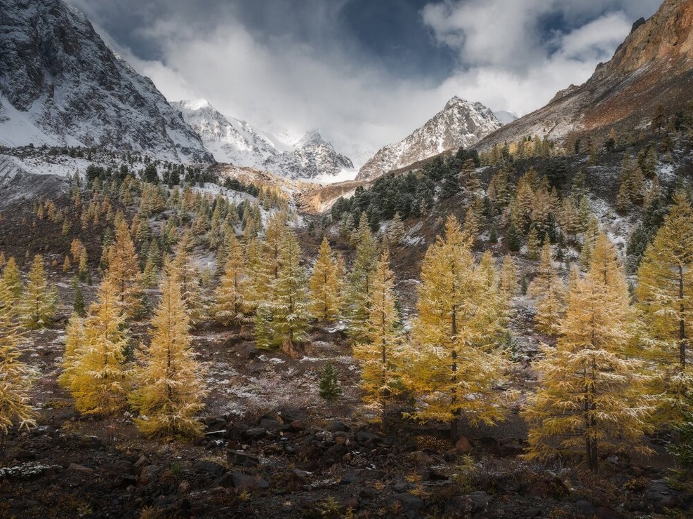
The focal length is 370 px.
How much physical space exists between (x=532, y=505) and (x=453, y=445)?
758cm

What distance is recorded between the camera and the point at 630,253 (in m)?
61.6

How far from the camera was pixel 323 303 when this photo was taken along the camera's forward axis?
44834 millimetres

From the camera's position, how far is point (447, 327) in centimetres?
1816

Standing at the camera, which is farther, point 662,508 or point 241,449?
point 241,449

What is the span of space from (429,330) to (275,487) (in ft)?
31.1

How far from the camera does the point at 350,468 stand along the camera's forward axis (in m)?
15.4

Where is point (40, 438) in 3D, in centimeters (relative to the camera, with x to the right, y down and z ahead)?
(-1426, 838, 1756)

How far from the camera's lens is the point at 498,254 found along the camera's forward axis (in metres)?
71.8

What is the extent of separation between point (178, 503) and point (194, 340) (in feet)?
98.7

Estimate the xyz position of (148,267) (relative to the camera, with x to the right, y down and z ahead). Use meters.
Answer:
(-35.30, 1.49, 66.89)

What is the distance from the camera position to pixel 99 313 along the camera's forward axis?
21251 mm

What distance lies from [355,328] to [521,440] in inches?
632

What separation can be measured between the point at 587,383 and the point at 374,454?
9420 mm

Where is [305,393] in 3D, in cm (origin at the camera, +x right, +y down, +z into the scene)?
(-301, 979, 2731)

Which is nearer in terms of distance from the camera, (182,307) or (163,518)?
(163,518)

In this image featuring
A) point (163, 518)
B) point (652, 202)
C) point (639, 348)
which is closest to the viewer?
point (163, 518)

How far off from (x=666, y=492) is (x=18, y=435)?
2635 cm

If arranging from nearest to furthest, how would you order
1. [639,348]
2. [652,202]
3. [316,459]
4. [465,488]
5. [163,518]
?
1. [163,518]
2. [465,488]
3. [316,459]
4. [639,348]
5. [652,202]

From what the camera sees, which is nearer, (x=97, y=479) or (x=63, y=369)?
(x=97, y=479)

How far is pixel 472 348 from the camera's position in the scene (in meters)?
17.9

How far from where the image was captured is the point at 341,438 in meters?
18.1

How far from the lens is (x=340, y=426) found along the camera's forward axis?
20204 mm
